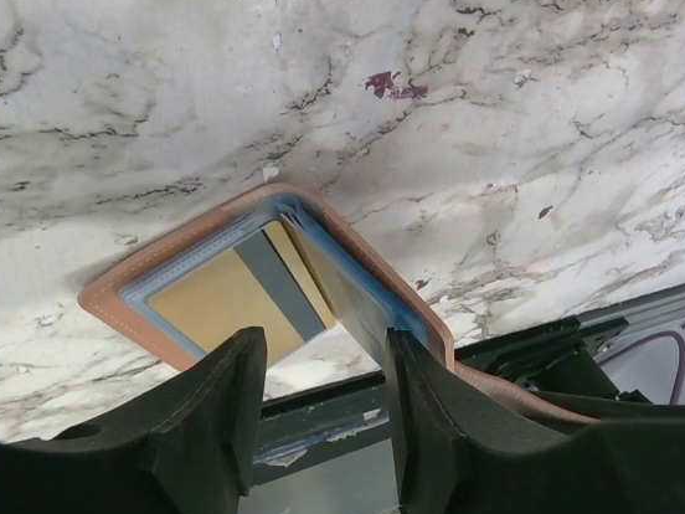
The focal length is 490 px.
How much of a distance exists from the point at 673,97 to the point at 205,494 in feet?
0.89

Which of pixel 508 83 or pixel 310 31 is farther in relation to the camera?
pixel 508 83

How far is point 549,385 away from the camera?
1.561 feet

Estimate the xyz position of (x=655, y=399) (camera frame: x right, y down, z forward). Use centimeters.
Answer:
(46.5, 21.0, 70.1)

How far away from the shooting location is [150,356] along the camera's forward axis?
216 mm

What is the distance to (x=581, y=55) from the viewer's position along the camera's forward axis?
19.0 centimetres

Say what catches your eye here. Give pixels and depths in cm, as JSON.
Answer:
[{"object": "yellow-orange credit card", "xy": [211, 303], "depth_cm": 18.5}]

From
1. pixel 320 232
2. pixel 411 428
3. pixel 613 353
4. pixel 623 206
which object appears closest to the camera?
pixel 411 428

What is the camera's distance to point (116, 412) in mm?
83

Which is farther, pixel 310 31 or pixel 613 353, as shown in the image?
pixel 613 353

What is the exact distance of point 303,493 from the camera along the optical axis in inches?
19.59

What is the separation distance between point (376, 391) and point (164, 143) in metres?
0.28

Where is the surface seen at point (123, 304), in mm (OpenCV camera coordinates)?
(-78, 17, 172)

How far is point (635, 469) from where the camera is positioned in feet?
0.10

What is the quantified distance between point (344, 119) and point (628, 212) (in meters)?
0.25

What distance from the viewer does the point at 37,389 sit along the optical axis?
0.654 ft

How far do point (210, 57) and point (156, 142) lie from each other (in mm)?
29

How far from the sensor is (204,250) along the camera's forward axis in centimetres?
17.0
